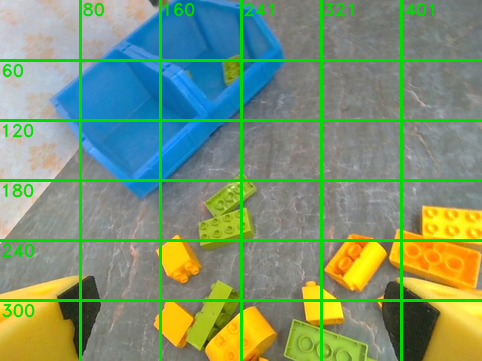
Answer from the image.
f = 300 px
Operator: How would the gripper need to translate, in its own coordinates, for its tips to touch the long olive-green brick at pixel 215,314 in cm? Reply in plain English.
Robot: You'd move 2.5 centimetres to the left, 17.0 centimetres down and 13.2 centimetres forward.
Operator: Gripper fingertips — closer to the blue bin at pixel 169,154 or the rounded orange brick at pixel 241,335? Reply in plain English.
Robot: Should be the rounded orange brick.
